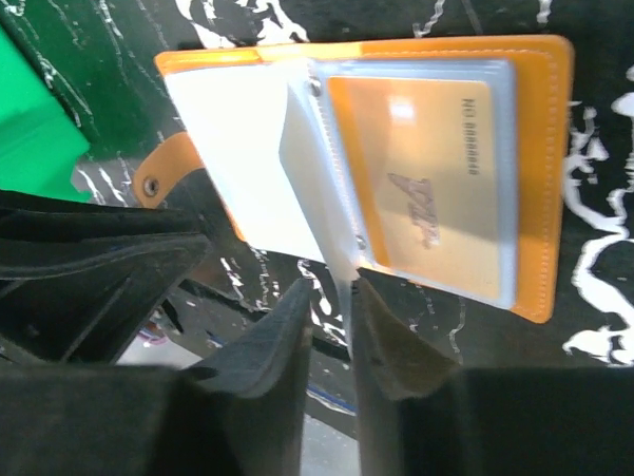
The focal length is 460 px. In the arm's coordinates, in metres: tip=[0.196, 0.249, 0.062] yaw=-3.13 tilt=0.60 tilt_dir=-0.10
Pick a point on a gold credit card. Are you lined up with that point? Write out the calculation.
Gold credit card: at (414, 121)
Going straight down, the gripper lands at: (387, 215)
Offset right in the picture: about 0.005 m
Offset up in the picture: about 0.043 m
Picture right, in the arm's axes = (cos(yaw), sin(yaw)) = (cos(-3.13), sin(-3.13)) = (-1.000, -0.012)
Picture up, in the arm's axes = (-sin(yaw), cos(yaw)) = (0.012, -1.000)
Move = offset right * picture right + offset up * picture up = 0.005 * (-1.000, -0.012) + 0.043 * (0.012, -1.000) = (-0.004, -0.043) m
Target = tip + move = (0.196, 0.249) + (-0.004, -0.043) = (0.192, 0.206) m
Distance to move = sqrt((-0.004)^2 + (-0.043)^2) = 0.043 m
Lined up (within 0.02 m)? 0.043 >= 0.02, so no
